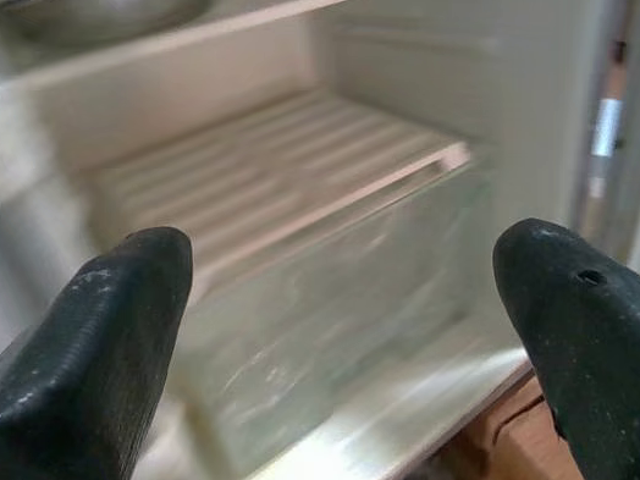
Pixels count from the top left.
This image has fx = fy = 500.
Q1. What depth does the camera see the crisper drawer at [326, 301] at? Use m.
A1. About 0.423 metres from the camera.

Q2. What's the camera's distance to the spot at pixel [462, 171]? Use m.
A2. That's 0.450 metres.

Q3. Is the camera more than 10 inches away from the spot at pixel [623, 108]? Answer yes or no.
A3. yes

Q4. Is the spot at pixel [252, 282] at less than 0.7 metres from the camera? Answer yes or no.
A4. yes

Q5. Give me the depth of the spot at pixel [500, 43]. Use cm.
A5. Its depth is about 43.8 centimetres.

